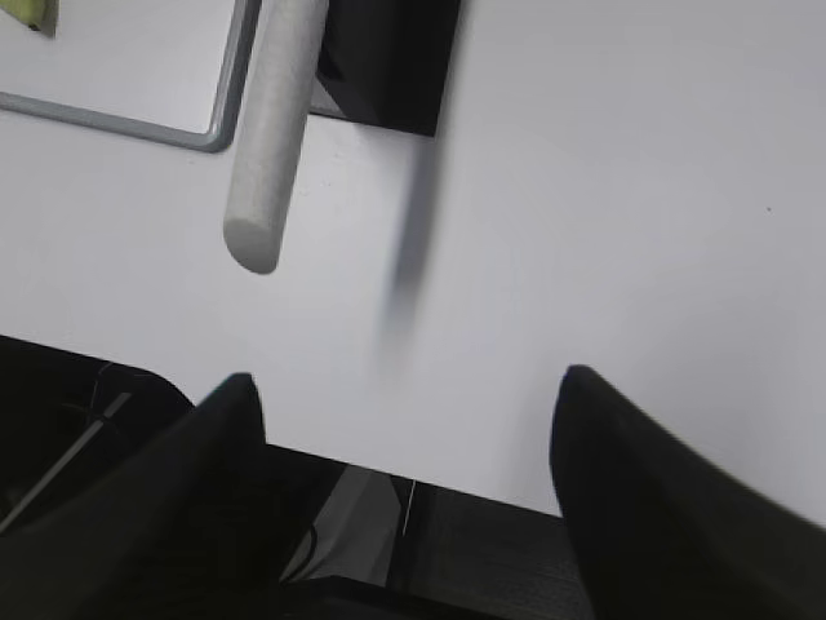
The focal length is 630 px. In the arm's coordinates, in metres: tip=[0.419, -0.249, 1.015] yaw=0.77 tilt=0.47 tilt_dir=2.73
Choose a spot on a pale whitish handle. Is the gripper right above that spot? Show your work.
Pale whitish handle: pixel (279, 84)
Going straight down, the gripper lands at: (480, 336)
Gap right in the image ≈ -0.057 m
Gap up in the image ≈ 0.092 m
Image right, in the arm's axes = (cos(yaw), sin(yaw)) = (cos(0.77), sin(0.77)) = (0.718, 0.696)
Image up, in the arm's axes = (-sin(yaw), cos(yaw)) = (-0.696, 0.718)
Move = gap right · image right + gap up · image up = -0.057 · (0.718, 0.696) + 0.092 · (-0.696, 0.718) = (-0.105, 0.026) m
Target = tip + move = (0.419, -0.249) + (-0.105, 0.026) = (0.314, -0.223) m
Length of the move = √((-0.105)² + 0.026²) = 0.108 m
Lined up (within 0.02 m)? 0.108 ≥ 0.02, so no
